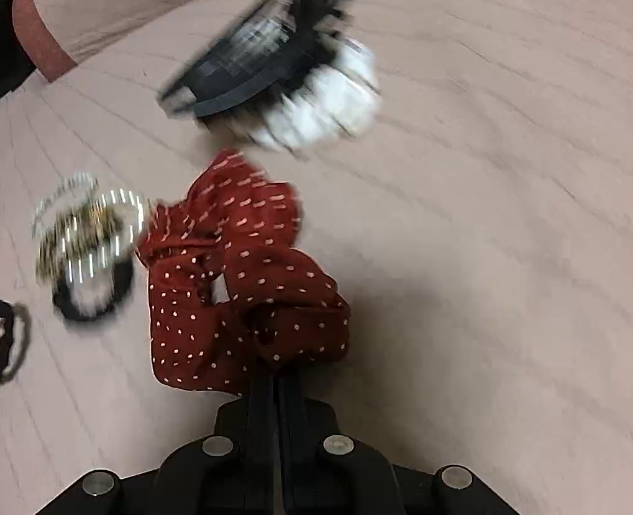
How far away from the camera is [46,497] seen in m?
0.122

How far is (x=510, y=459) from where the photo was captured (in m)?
0.093

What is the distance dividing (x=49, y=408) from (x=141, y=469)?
0.073m

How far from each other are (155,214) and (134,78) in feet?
0.710

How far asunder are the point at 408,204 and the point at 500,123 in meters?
0.063

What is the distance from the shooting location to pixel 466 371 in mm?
112

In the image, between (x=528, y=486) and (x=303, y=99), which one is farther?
(x=303, y=99)

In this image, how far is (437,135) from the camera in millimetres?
160

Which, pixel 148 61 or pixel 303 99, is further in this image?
pixel 148 61

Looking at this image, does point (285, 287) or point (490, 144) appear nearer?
point (285, 287)

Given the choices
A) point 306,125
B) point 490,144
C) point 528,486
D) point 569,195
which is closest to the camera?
point 528,486

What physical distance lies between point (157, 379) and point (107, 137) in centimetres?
21.1

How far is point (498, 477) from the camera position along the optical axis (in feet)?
0.302

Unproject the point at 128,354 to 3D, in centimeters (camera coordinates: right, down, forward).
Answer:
(-8.4, 4.4, 15.3)

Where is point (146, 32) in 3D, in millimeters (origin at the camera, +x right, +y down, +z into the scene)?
(-186, -264, 352)

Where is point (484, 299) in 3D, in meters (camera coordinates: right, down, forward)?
(0.058, 0.014, 0.121)

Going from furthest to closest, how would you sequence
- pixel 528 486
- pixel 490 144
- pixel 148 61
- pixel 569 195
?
pixel 148 61
pixel 490 144
pixel 569 195
pixel 528 486

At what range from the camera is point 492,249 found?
0.128 metres

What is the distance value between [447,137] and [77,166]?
25.9 cm

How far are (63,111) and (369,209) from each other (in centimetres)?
36.4

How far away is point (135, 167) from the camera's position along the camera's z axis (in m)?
0.219

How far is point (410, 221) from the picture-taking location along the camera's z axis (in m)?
0.144

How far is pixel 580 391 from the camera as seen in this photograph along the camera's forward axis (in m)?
0.095
